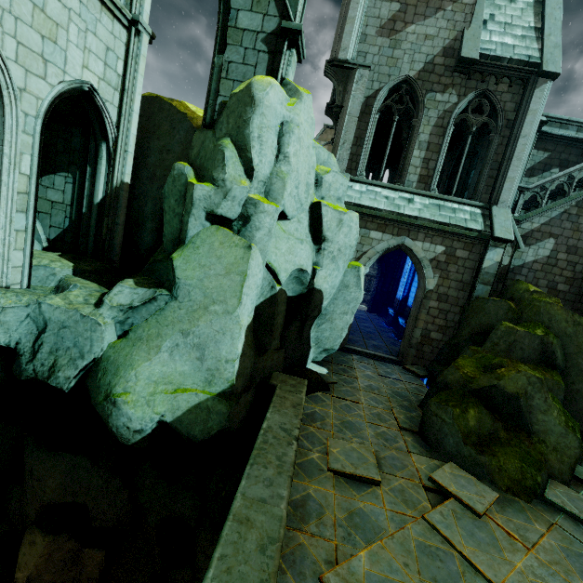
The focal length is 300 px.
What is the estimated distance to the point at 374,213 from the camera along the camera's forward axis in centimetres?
1243

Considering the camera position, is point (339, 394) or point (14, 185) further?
point (339, 394)

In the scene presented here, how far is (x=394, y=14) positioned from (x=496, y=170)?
25.2 ft

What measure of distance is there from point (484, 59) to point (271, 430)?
1550 cm

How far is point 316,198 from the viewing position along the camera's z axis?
29.6 ft

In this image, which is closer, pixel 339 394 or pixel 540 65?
pixel 339 394

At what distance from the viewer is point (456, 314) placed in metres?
12.7

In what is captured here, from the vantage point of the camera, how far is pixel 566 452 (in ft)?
23.0

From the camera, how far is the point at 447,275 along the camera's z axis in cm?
1258

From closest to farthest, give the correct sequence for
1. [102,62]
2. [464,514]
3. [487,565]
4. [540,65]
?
1. [487,565]
2. [464,514]
3. [102,62]
4. [540,65]

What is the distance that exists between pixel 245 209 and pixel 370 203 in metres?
7.28

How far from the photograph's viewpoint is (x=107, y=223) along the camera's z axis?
9150 mm

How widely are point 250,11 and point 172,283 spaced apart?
7.36 m

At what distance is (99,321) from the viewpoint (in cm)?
644

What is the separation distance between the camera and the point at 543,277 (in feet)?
44.0

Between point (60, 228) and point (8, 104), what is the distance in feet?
13.7

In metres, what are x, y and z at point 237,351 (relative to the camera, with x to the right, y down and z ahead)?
(-1.14, 1.28, 6.30)

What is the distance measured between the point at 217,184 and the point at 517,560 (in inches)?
345

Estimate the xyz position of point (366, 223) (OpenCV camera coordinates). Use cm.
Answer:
(322, -290, 1270)

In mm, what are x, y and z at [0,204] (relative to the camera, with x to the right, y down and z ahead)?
(-6073, -1823, 6269)

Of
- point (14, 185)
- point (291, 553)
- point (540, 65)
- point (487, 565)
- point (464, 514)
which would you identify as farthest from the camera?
point (540, 65)

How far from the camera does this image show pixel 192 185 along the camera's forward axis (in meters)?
6.66
